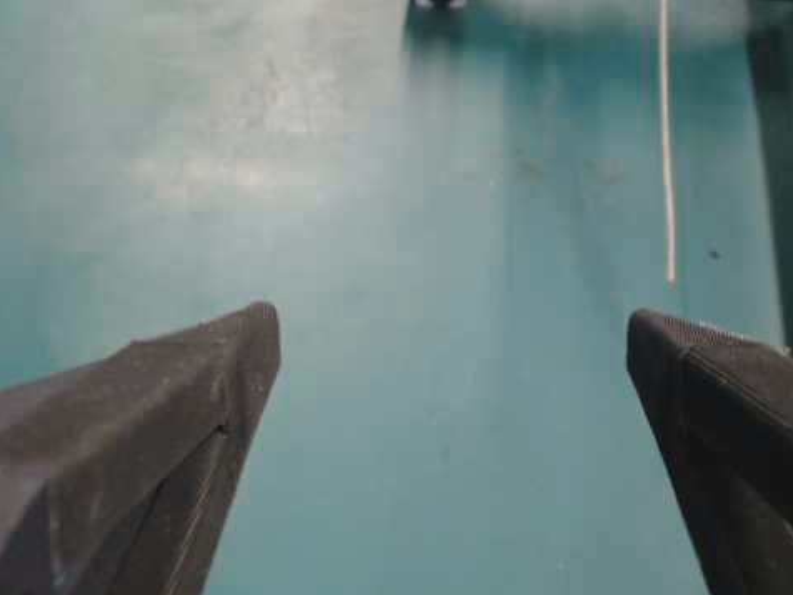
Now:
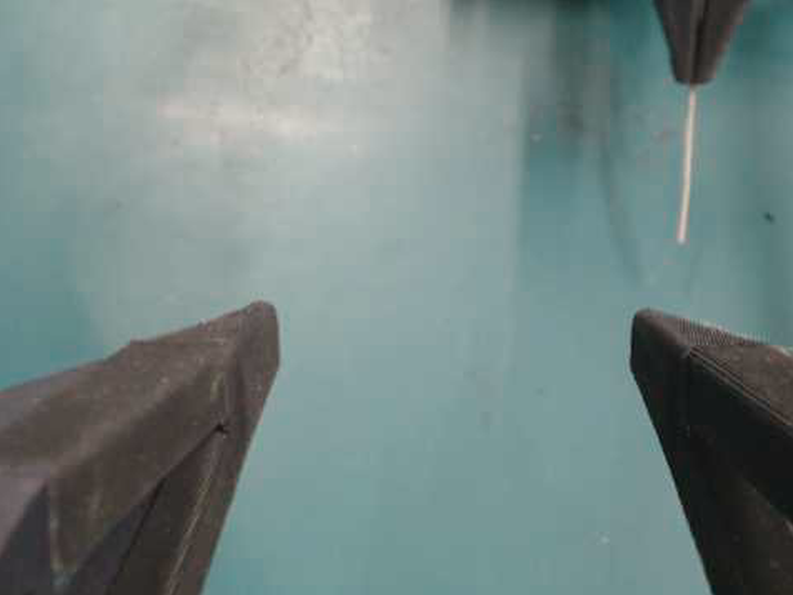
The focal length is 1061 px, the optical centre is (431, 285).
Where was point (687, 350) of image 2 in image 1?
on the gripper
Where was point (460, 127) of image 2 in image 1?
[420, 176]
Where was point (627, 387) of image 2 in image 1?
[583, 419]
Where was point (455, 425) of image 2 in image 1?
[420, 460]
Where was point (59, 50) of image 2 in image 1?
[33, 112]
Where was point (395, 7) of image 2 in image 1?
[356, 63]
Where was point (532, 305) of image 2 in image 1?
[492, 343]
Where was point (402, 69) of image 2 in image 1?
[364, 122]
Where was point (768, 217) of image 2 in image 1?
[714, 255]
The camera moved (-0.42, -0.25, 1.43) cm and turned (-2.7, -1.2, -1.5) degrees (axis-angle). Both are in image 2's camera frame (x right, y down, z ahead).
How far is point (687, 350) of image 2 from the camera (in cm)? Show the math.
In image 1: it moves with the camera, so can't triangulate
Depth by eye ≈ 13.5 cm
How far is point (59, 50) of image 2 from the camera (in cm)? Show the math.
In image 1: (33, 112)
Lens distortion: small
With the camera's turn undone = (33, 112) rotated by (2.7, 1.2, 1.5) degrees = (60, 52)
Disparity in y = 52 - 50 = 2 px, too small to triangulate
Depth by eye ≈ 35.9 cm
